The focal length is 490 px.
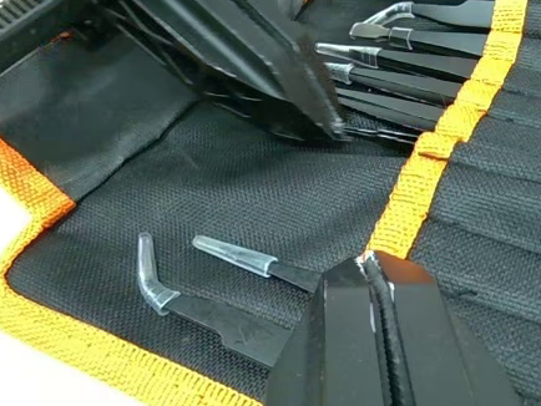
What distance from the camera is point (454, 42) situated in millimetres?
160

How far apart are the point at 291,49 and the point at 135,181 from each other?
56 mm

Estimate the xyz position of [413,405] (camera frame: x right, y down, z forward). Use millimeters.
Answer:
(17, 25, 57)

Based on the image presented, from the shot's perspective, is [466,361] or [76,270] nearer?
[466,361]

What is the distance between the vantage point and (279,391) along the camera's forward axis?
63 millimetres

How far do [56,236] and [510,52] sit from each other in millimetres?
144

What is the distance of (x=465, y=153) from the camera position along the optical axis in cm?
12.3

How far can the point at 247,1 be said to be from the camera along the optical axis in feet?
0.436

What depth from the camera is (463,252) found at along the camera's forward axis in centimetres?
10.7

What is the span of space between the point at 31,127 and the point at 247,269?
0.082 meters

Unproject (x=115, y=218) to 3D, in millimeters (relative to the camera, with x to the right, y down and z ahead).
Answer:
(-41, 4, 134)

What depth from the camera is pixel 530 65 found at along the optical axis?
145mm

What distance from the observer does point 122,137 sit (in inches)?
5.93

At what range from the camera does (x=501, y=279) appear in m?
0.100

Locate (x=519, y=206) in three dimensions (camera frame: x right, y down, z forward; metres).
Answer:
(0.057, 0.001, 0.108)

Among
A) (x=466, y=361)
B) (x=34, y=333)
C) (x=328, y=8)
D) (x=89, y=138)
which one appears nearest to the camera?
(x=466, y=361)

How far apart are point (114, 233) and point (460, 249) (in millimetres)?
87

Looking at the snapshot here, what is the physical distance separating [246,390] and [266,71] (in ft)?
0.259

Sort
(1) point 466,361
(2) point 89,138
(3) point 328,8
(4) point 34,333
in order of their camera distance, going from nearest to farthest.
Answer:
(1) point 466,361 < (4) point 34,333 < (2) point 89,138 < (3) point 328,8

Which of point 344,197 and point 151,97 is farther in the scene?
point 151,97

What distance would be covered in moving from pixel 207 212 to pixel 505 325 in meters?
0.076

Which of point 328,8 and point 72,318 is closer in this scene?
point 72,318

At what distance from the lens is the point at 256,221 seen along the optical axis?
123 mm
